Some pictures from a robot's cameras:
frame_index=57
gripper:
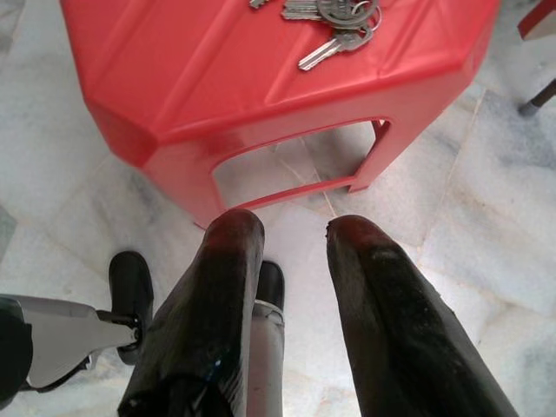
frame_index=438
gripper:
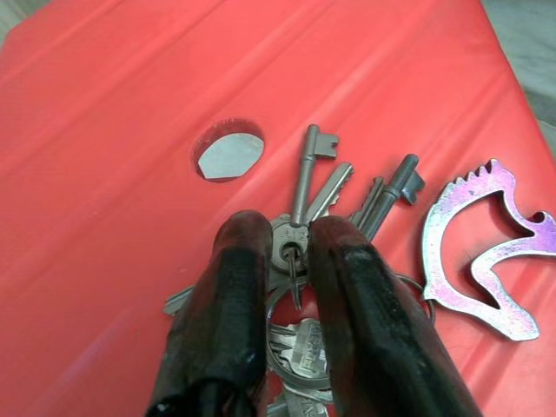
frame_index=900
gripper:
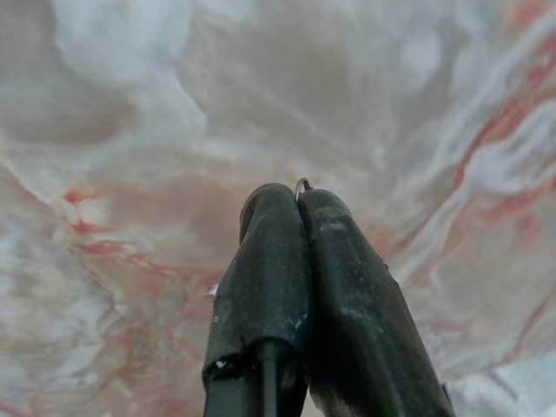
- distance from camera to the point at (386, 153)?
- roughly 218 millimetres
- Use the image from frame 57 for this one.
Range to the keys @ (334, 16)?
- roughly 197 millimetres
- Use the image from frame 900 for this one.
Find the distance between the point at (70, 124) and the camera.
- roughly 167 millimetres
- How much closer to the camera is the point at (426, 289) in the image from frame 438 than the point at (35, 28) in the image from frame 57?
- 550 millimetres
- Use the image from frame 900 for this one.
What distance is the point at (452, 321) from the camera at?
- roughly 371 millimetres
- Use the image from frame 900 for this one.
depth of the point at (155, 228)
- roughly 213 millimetres
